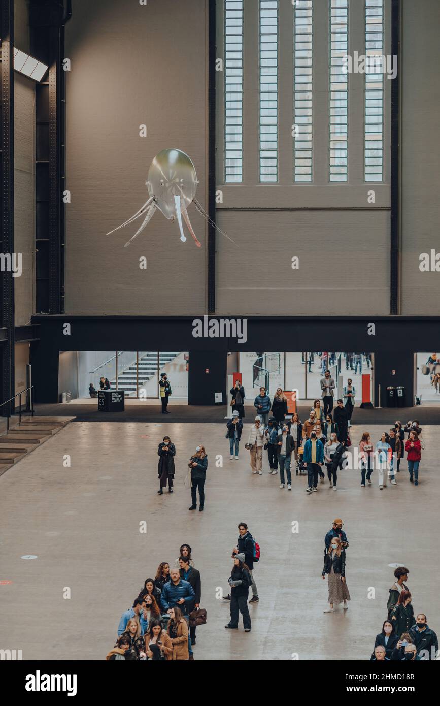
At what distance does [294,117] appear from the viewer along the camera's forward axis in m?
35.4

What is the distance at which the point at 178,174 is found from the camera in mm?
22984

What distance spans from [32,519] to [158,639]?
9.69 metres

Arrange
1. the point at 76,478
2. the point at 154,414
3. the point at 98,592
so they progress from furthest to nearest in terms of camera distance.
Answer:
the point at 154,414, the point at 76,478, the point at 98,592

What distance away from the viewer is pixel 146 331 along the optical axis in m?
35.9

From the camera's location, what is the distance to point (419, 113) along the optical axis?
35094 millimetres

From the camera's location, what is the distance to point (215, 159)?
117ft

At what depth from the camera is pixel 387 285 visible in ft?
117

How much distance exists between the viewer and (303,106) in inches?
1396

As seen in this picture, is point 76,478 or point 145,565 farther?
point 76,478

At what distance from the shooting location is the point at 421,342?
35.3m

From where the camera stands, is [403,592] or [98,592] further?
[98,592]

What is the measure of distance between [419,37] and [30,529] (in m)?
24.7

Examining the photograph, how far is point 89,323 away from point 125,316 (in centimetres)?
149

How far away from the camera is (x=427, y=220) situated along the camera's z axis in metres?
35.3

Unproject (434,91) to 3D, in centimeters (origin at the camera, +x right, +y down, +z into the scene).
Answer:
(811, -986, 3494)

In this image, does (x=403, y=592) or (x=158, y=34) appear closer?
(x=403, y=592)

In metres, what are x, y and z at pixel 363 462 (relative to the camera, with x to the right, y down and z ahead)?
(3.53, 2.70, 22.75)

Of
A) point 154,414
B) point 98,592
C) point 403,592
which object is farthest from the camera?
point 154,414

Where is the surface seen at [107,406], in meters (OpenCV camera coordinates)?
(-4.22, 1.99, 34.69)

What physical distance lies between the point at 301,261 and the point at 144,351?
23.1ft

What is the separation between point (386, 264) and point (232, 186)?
21.9 ft

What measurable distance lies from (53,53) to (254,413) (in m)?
15.8
